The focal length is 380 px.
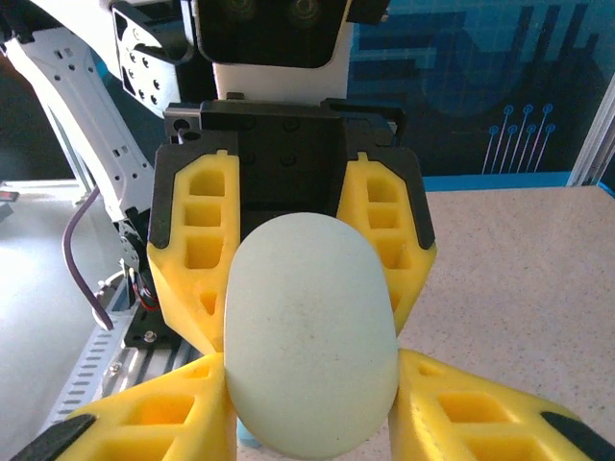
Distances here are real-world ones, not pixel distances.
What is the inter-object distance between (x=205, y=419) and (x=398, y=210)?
8.4cm

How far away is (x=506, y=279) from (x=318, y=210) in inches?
18.46

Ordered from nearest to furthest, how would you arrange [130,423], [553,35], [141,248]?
[130,423]
[141,248]
[553,35]

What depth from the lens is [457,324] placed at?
476 millimetres

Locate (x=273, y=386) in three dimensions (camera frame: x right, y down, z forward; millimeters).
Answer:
(-8, 33, 81)

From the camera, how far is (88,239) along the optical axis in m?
0.649

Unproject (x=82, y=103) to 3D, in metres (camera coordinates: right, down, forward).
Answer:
(-0.231, -0.133, 0.379)

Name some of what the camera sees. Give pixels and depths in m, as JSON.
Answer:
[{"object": "case", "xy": [308, 331], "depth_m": 0.086}]

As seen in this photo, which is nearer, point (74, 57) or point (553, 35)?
point (74, 57)

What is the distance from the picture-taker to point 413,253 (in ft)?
0.376

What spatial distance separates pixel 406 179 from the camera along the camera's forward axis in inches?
4.94

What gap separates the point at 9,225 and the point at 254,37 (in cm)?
78.2

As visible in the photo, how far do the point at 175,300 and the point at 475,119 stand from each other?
2.487 ft

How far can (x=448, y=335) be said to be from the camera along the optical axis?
1.517 feet

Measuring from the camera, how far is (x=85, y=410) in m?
0.064

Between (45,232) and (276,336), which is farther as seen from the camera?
(45,232)

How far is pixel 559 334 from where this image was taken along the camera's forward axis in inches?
17.99

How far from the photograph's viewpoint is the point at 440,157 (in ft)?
2.536
